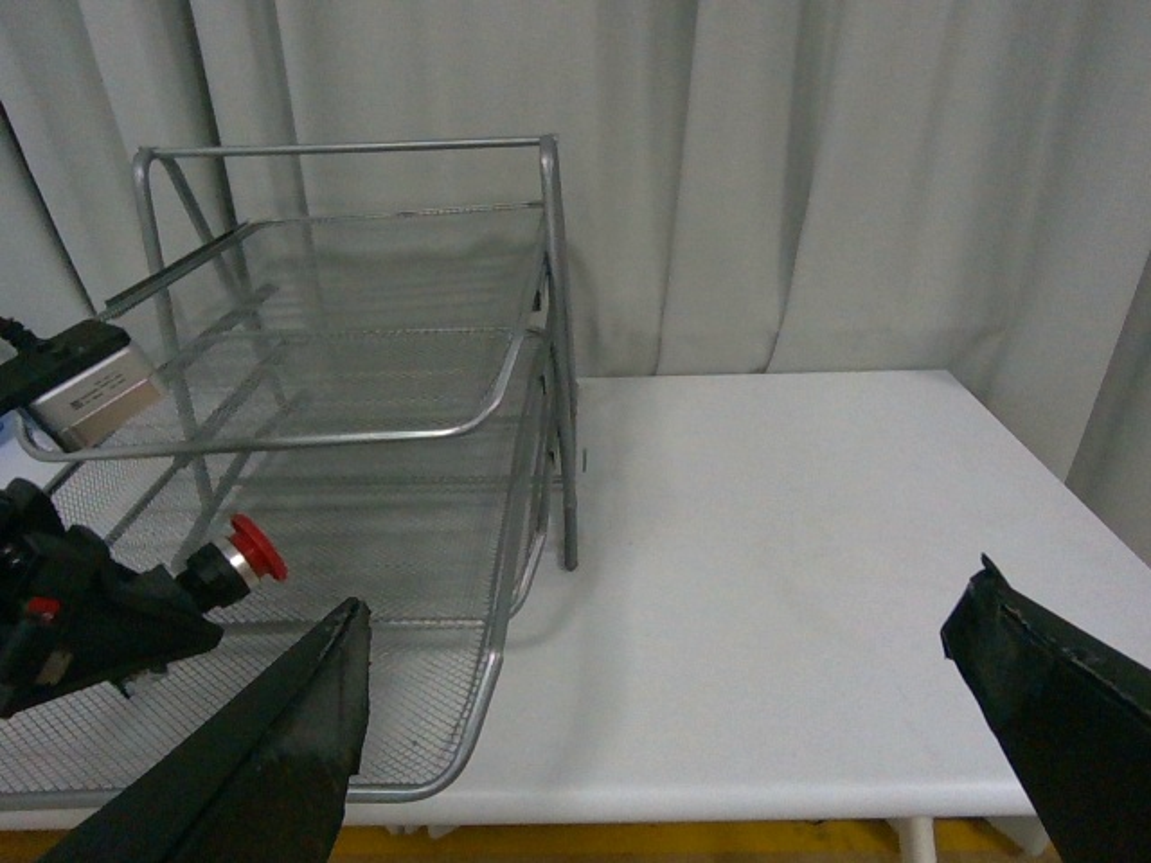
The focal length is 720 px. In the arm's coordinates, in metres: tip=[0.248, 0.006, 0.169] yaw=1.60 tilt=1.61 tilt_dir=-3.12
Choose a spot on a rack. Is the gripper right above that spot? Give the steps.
Rack: at (560, 360)
Spot straight below the gripper: below the image
Offset right in the image ≈ -0.022 m
Offset up in the image ≈ 0.361 m
Image right, in the arm's axes = (cos(yaw), sin(yaw)) = (cos(1.60), sin(1.60)) = (-0.029, 1.000)
Image up, in the arm's axes = (-sin(yaw), cos(yaw)) = (-1.000, -0.029)
Move = offset right * image right + offset up * image up = -0.022 * (-0.029, 1.000) + 0.361 * (-1.000, -0.029) = (-0.360, -0.032) m
Target = tip + move = (0.248, 0.006) + (-0.360, -0.032) = (-0.112, -0.026) m
Length of the move = sqrt((-0.360)^2 + (-0.032)^2) = 0.361 m
Lined up (within 0.02 m)? 0.361 >= 0.02, so no
